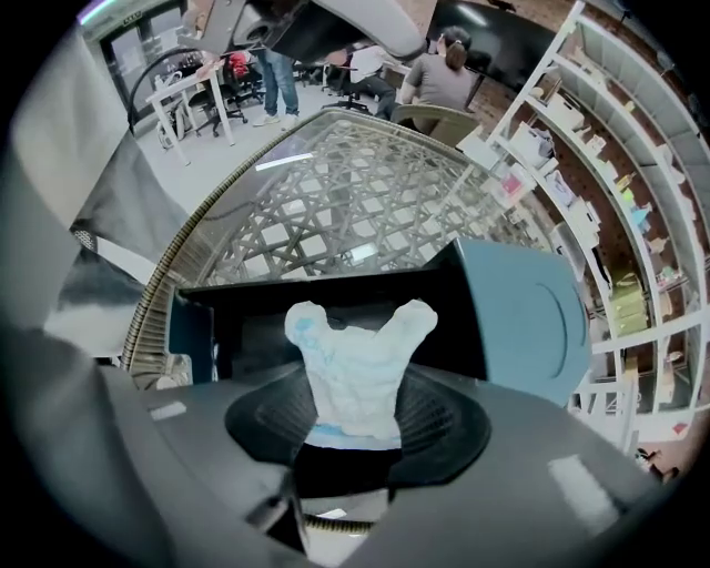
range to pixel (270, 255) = 161mm
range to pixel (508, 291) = 97mm
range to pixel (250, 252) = 158mm
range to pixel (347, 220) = 191mm
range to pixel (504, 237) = 236mm
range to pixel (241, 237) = 161mm
